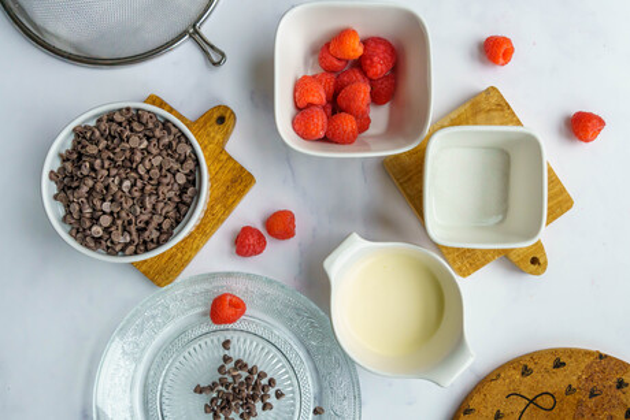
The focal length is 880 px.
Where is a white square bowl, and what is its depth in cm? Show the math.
Pixel: (485, 186)
Opposite edges: (445, 129), (525, 245)
Apparent size = √((525 - 445)² + (245 - 129)²) = 141 px
Real size ≈ 10.1 cm
Distance = focal length · real size / apparent size = 880 · 10.1 / 141 = 63.0 cm
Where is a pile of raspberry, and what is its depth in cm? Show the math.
Pixel: (345, 88)
Opposite edges: (307, 138), (382, 38)
Apparent size = √((382 - 307)² + (138 - 38)²) = 125 px
Real size ≈ 8.8 cm
Distance = focal length · real size / apparent size = 880 · 8.8 / 125 = 62.0 cm
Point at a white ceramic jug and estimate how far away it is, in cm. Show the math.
Pixel: (438, 344)
Opposite edges: (337, 248), (459, 374)
Apparent size = √((459 - 337)² + (374 - 248)²) = 175 px
Real size ≈ 12.3 cm
Distance = focal length · real size / apparent size = 880 · 12.3 / 175 = 61.9 cm
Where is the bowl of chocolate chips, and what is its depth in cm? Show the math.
Pixel: (125, 182)
Opposite edges: (44, 203), (204, 162)
Apparent size = √((204 - 44)² + (203 - 162)²) = 165 px
Real size ≈ 11.5 cm
Distance = focal length · real size / apparent size = 880 · 11.5 / 165 = 61.3 cm
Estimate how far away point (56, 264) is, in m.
0.650
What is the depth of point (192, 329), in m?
0.659
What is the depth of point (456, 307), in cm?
61.8
